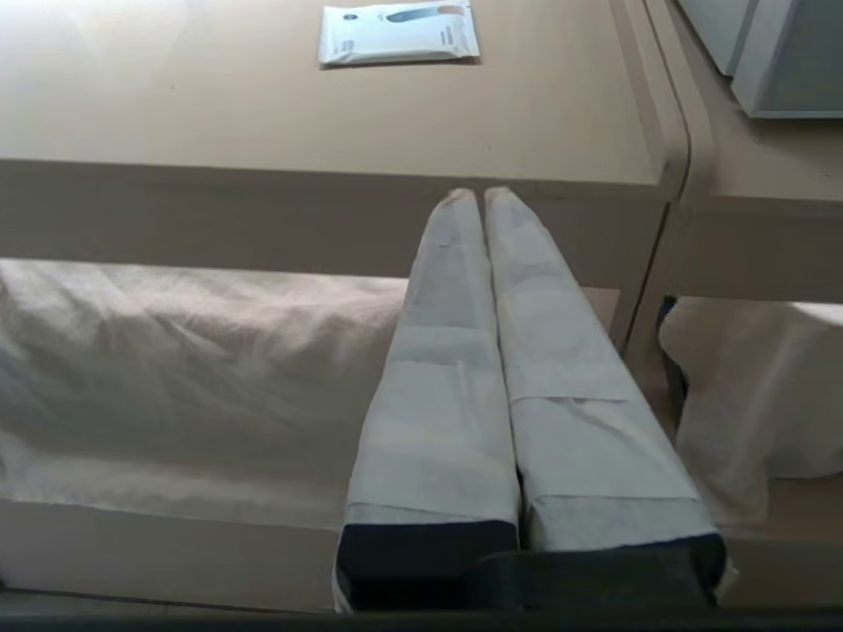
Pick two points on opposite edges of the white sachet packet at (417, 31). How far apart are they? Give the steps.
Physical span ≈ 12.3 cm
Edges: (321, 37), (473, 28)
Span in pixels = sqrt((473 - 321)^2 + (37 - 28)^2) = 152 px
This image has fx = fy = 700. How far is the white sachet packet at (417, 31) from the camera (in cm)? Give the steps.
Distance from the camera = focal length * physical span / span in pixels = 700 * 12.3 / 152 = 56.6 cm
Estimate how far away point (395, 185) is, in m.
0.45
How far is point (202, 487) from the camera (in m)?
0.83
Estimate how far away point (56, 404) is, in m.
0.85
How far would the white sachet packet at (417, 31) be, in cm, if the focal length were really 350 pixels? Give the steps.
Distance from the camera = focal length * physical span / span in pixels = 350 * 12.3 / 152 = 28.3 cm
